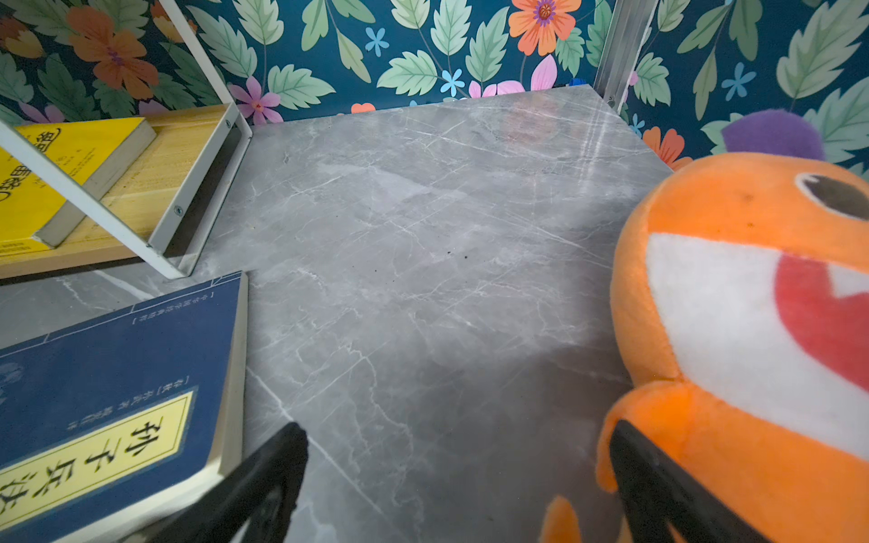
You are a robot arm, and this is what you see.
Question: Tell me how to nudge the arm so it's aiming right at the orange plush shark at column 734, row 329. Tell me briefly.
Answer: I'd say 9.5 centimetres right and 2.2 centimetres up.

Question: how far ahead of the gripper tips is the orange plush shark at column 734, row 329 along its axis
Tell me briefly.
Answer: The orange plush shark at column 734, row 329: 1.9 centimetres.

